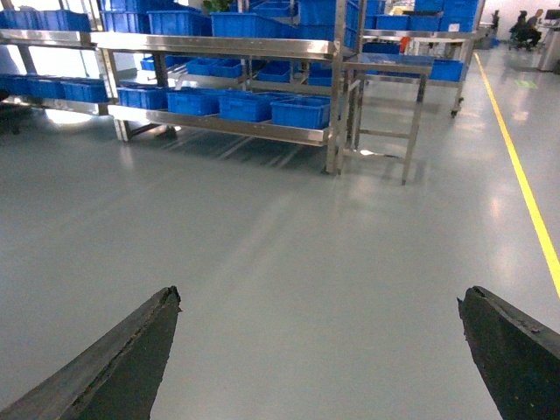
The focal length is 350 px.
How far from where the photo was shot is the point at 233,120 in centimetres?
254.2

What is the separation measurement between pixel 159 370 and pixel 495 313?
0.281ft

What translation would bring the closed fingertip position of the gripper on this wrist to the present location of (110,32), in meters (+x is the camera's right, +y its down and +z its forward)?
(-1.286, -1.366, 2.441)

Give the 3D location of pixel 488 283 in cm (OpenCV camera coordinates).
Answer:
(91.0, 29.6, 158.3)

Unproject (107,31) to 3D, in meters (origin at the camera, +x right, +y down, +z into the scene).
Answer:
(-1.321, -1.369, 2.579)

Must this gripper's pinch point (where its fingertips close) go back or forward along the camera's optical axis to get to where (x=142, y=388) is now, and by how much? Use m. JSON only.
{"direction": "back", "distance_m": 0.021}

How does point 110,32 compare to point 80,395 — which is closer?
point 80,395

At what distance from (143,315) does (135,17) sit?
9.512ft

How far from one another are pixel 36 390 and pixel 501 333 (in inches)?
3.87

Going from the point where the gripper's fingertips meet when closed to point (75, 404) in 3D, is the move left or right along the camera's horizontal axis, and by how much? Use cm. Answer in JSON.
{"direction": "left", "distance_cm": 4.5}

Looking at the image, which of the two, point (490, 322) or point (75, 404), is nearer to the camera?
point (75, 404)

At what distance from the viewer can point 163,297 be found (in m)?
0.092

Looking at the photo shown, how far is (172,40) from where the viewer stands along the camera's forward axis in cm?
238.3

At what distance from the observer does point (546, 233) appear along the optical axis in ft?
6.370

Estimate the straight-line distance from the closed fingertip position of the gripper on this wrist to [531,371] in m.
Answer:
0.052

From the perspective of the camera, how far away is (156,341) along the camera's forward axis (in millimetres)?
85

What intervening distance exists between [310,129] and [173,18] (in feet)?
3.830

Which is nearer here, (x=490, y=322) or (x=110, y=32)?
(x=490, y=322)

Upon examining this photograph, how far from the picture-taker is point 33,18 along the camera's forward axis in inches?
109.69

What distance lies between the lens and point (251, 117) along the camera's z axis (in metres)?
2.503

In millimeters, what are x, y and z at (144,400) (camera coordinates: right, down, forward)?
(-33, 43, 83)

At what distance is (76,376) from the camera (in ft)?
0.217

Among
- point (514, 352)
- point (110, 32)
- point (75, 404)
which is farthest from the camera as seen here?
point (110, 32)

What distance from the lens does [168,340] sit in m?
0.092

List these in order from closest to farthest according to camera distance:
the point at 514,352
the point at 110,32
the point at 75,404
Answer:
the point at 75,404 → the point at 514,352 → the point at 110,32

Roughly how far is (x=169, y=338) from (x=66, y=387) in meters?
0.030
